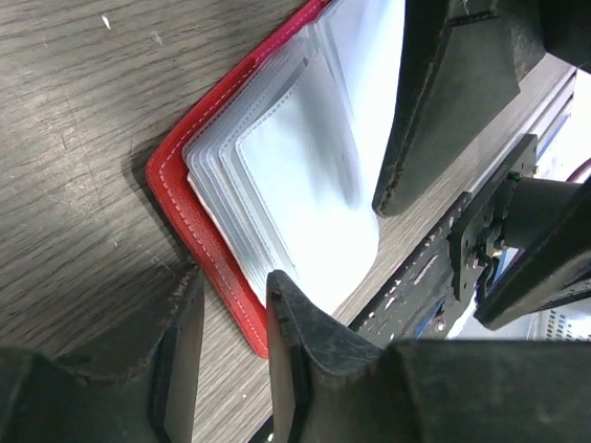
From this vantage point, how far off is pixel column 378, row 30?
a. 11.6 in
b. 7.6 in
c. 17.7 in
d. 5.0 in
b
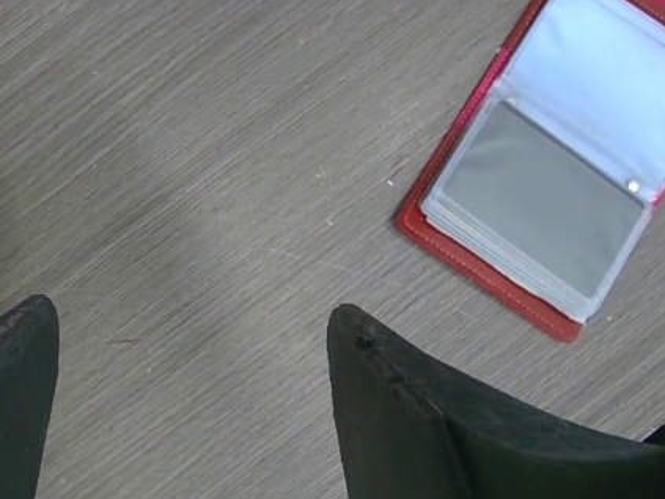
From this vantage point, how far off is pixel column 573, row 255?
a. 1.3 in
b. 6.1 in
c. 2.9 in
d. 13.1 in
d
